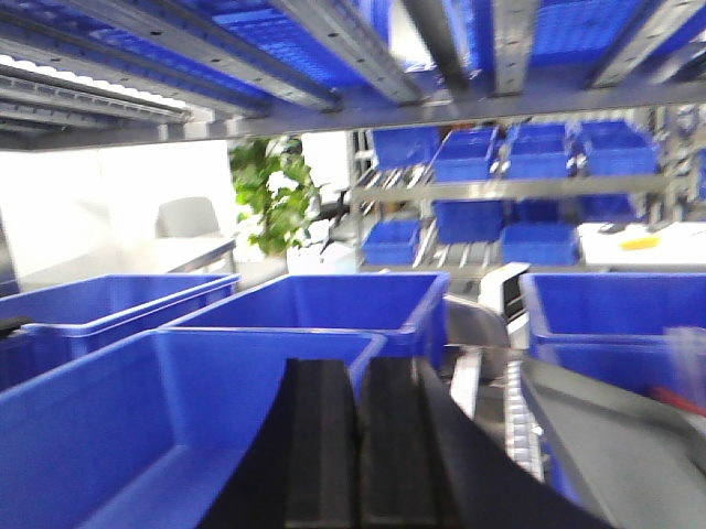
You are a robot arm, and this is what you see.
Query: What's the range from the camera to the spot at 302,86 (centimetres)? Roughly is fine. Don't use digits.
Result: Eighty-seven centimetres
Query: in the picture how much farther away the spot at 65,312 is than the spot at 181,510
(Unit: centimetres) Roughly is fine. Don't use digits.
Result: Fifty-seven centimetres
Query: What's the camera's distance to the spot at 502,508 (centimetres)? Roughly is fine. Don't use digits.
Result: Seven centimetres
Query: I want to know how far the spot at 282,133 is from the camera. (Unit: centimetres) Roughly is fine. Don't use digits.
Result: One hundred sixteen centimetres
Query: If you measured straight from the spot at 65,312 to the spot at 282,133 with a ruler, what would you get (centimetres)? Roughly is fine. Don't use digits.
Result: Fifty-nine centimetres
Query: What is the distance between the camera and the spot at 417,514 (centimetres)? Roughly is fine. Don't use digits.
Result: Eight centimetres
Query: Along the viewing direction, how far away is the spot at 224,352 (centimetres)? Roughly is fine. Don't use digits.
Result: Seventy centimetres
